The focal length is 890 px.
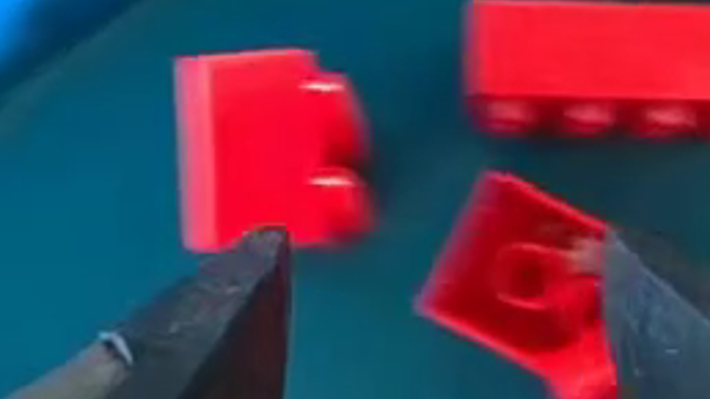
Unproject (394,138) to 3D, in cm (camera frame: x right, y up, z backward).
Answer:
(1.0, 1.4, -20.9)

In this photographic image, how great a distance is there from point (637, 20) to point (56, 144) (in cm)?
13.7

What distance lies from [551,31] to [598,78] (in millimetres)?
13

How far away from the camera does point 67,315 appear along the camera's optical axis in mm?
214

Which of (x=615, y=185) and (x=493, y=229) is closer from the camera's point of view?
(x=493, y=229)

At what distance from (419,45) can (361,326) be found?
0.219ft

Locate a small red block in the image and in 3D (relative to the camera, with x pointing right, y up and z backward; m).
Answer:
[518,290], at (0.033, -0.018, -0.183)

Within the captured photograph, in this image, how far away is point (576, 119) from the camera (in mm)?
179

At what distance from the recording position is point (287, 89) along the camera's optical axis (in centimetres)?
14.4

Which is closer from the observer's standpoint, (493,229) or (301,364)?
(493,229)

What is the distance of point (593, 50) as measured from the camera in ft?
0.57

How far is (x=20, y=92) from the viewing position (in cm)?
21.7

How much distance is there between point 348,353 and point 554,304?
52mm

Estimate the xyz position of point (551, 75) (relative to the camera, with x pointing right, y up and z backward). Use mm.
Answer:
(39, 24, -173)

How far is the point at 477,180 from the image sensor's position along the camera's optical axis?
20.7 cm

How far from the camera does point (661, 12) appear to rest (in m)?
0.17

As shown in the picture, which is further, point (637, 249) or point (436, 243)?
point (436, 243)

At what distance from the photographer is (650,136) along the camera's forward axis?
198mm
